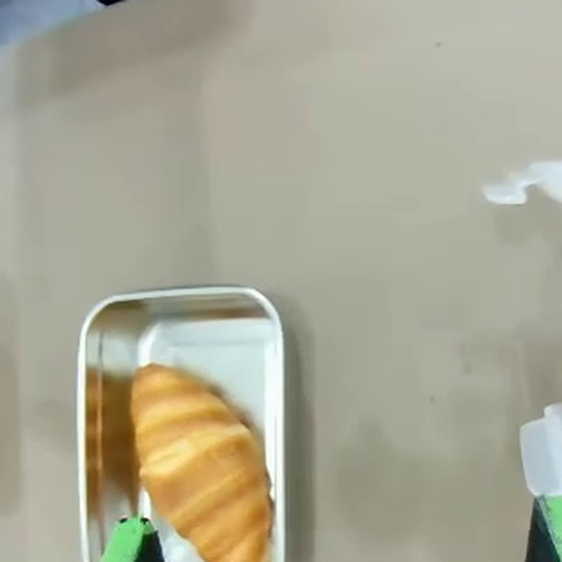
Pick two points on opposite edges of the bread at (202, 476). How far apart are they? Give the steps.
Real span ≈ 7.3 cm
Endpoints: (141, 483), (265, 469)
Span in the image = √((265 − 141)² + (483 − 469)²) = 125 px
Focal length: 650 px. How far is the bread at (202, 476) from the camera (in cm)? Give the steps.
Depth = focal length × real span / span in the image = 650 × 7.3 / 125 = 38.0 cm
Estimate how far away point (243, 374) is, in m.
0.395
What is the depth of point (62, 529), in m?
0.427
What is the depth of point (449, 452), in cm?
36.6
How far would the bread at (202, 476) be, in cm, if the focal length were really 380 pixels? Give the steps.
Depth = focal length × real span / span in the image = 380 × 7.3 / 125 = 22.2 cm
